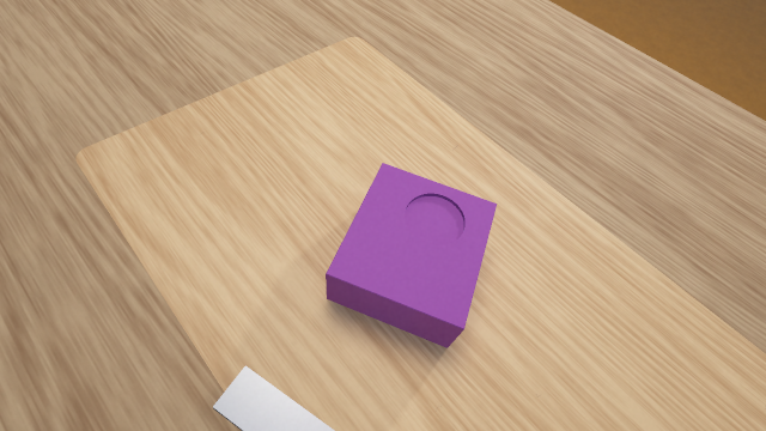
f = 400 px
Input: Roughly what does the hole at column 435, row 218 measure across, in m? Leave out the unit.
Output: 0.047
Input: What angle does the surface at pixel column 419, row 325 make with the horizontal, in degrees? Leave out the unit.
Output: 90
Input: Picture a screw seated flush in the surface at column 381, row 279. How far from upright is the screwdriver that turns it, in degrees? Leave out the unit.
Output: 0
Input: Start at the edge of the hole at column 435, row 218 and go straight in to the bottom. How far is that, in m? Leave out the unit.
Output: 0.004
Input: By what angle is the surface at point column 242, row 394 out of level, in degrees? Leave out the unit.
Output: 0
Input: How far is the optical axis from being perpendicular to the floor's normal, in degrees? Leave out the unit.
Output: 56
